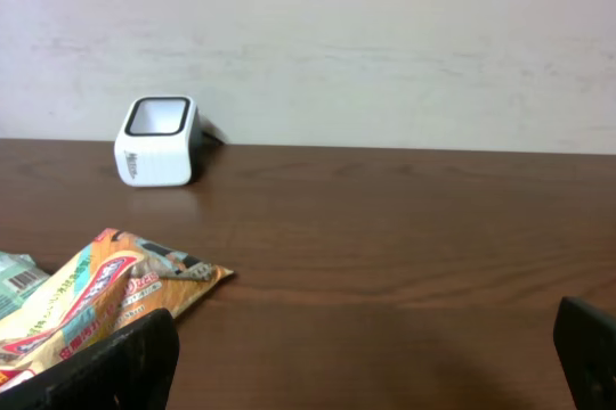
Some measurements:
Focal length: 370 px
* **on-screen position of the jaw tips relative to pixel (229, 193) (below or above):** below
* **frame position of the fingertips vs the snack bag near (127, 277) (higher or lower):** lower
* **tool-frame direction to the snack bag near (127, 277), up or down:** down
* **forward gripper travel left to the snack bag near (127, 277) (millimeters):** 157
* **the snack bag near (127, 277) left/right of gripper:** left
